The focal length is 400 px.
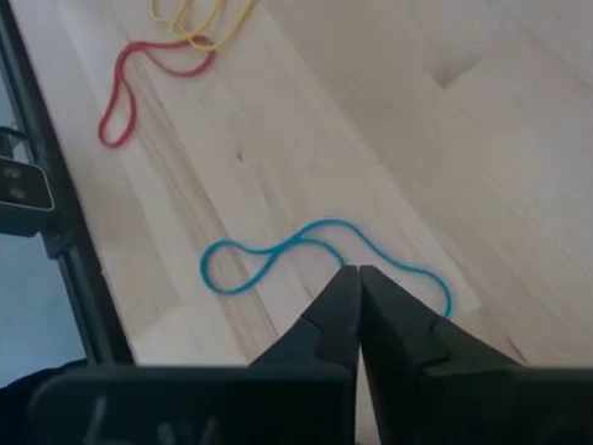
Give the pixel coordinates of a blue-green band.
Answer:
(299, 241)

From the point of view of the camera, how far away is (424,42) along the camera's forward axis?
0.208 m

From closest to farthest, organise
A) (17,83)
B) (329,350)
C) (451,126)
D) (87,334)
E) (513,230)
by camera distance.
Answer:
(329,350) → (513,230) → (451,126) → (87,334) → (17,83)

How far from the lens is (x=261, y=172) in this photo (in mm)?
235

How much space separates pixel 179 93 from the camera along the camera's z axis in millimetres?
275

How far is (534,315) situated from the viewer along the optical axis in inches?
6.42

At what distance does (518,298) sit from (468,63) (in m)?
0.116

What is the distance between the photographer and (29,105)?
1.118 feet

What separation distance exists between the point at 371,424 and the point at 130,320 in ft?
0.519

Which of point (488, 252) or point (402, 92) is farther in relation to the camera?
point (402, 92)

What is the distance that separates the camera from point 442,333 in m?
0.067

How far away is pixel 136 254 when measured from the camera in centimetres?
26.3

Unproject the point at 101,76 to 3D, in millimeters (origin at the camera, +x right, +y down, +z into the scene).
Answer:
(-147, -111, 313)

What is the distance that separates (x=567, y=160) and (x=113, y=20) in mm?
331

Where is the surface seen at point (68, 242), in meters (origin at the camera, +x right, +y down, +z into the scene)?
(-0.155, 0.014, 0.283)

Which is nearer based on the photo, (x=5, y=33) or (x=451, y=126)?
(x=451, y=126)

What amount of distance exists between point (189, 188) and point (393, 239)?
0.433 ft

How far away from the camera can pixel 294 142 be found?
0.229 m
